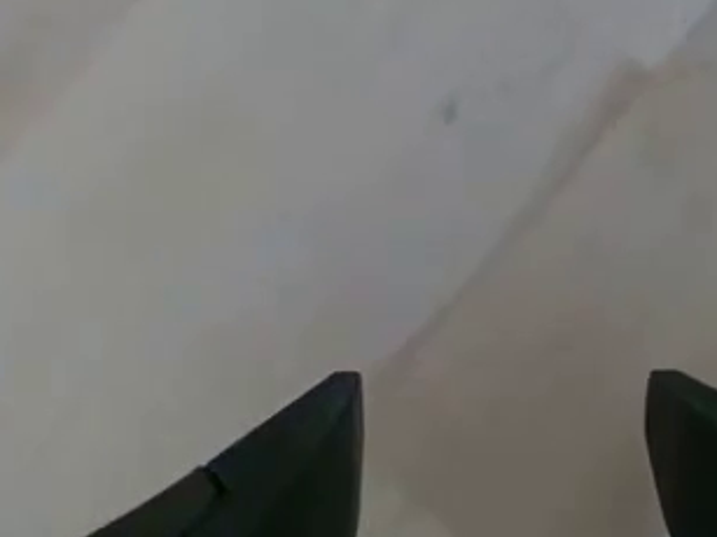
[INFO] sensor-to-pixel (206, 300) distance: 157 millimeters
[INFO] sensor-to-pixel (283, 318) distance: 154 millimeters
[INFO] sensor-to-pixel (421, 5) distance: 155 millimeters
[INFO] sensor-to-pixel (416, 484) distance: 145 millimeters
